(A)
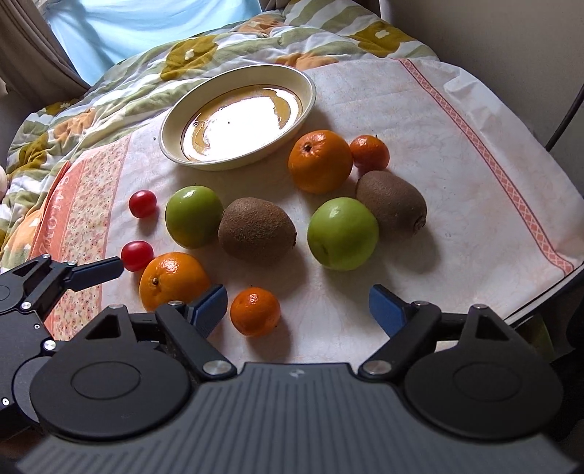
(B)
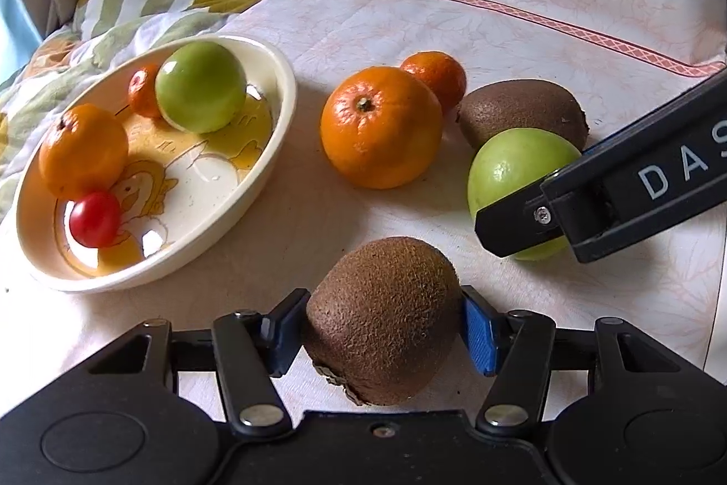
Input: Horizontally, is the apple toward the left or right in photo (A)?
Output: Left.
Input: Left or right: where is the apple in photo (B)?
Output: Right.
